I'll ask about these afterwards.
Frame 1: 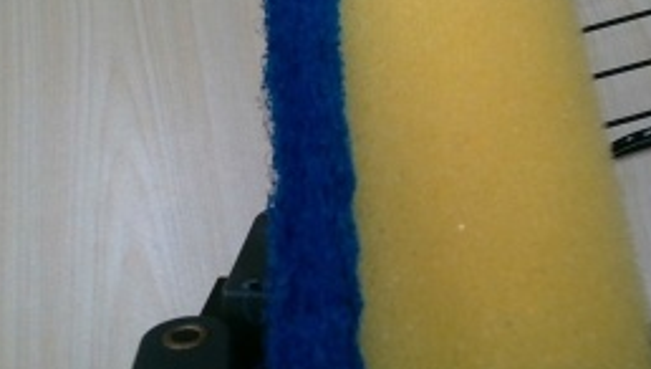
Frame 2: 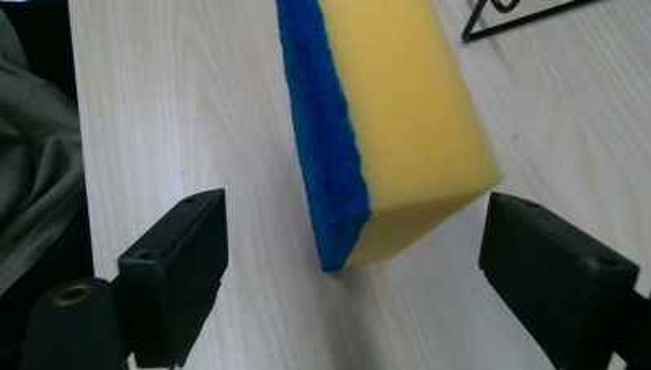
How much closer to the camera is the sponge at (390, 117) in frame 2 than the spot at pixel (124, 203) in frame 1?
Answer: 14.7 cm
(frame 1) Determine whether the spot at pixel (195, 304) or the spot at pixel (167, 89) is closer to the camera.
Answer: The spot at pixel (195, 304)
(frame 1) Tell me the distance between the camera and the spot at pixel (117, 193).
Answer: 21.9 cm
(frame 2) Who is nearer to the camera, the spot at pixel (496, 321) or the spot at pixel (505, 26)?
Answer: The spot at pixel (496, 321)
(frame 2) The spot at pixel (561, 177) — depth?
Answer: 18.2 cm
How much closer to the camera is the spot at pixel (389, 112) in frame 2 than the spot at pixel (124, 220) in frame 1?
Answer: 14.4 cm
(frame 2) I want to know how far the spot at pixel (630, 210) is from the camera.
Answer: 17.7 cm
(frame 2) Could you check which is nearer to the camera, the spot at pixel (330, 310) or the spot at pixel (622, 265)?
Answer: The spot at pixel (622, 265)
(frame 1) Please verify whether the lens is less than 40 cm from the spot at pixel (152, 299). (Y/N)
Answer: Y
